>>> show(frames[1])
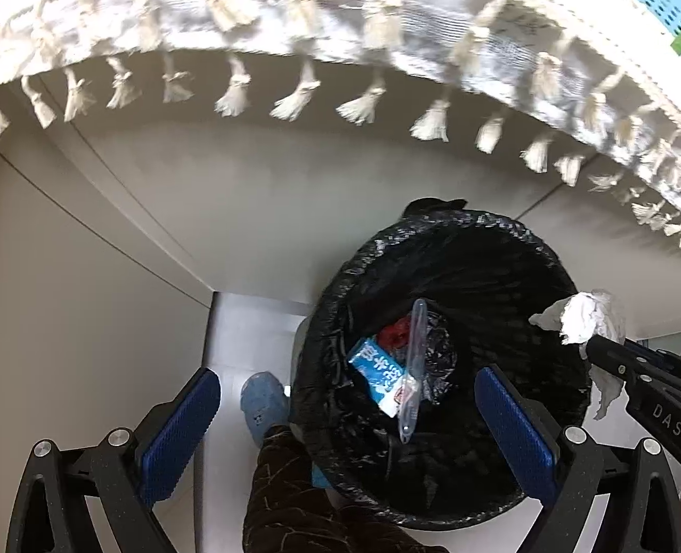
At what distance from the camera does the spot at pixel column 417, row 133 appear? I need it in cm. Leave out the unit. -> 13.8
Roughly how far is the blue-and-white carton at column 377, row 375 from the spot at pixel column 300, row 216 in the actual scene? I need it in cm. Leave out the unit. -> 24.5
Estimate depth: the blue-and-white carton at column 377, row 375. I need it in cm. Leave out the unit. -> 42.8
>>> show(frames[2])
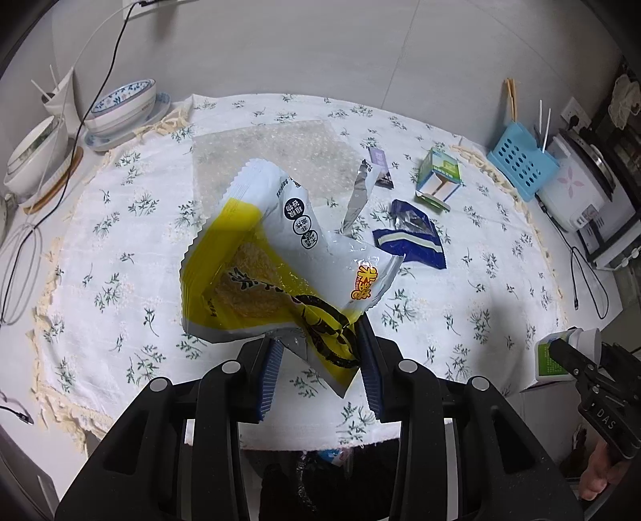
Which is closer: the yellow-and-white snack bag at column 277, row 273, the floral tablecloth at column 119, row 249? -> yellow-and-white snack bag
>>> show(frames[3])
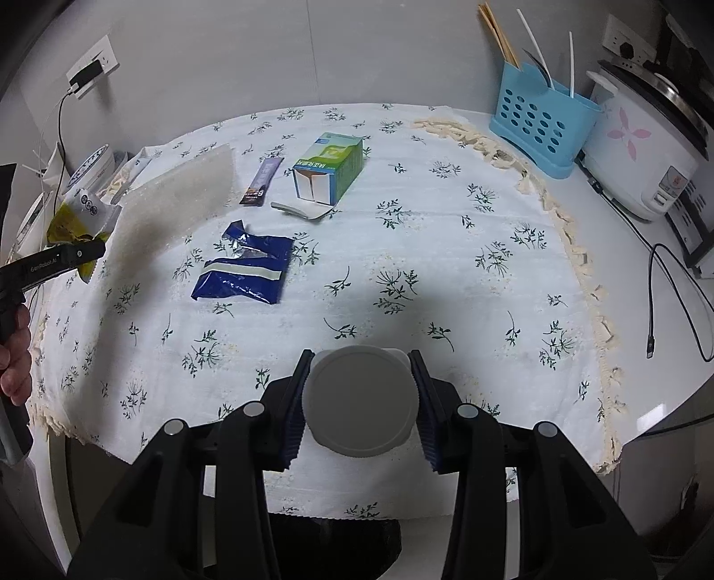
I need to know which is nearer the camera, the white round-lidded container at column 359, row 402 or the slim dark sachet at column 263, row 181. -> white round-lidded container
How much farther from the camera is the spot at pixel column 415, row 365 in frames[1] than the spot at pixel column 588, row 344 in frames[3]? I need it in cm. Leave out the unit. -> 23.3
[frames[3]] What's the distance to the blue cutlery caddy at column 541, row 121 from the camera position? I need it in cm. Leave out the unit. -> 27.8
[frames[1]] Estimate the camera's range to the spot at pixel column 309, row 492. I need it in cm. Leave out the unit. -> 42.6
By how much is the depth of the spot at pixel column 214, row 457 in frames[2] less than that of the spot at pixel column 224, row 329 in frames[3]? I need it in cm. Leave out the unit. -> 18.2
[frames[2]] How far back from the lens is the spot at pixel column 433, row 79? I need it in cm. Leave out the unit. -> 36.9
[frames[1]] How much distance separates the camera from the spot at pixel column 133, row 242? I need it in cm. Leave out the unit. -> 37.0
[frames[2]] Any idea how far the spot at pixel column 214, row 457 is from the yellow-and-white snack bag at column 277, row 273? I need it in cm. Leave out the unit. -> 7.2
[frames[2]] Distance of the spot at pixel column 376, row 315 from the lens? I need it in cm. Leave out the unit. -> 23.3
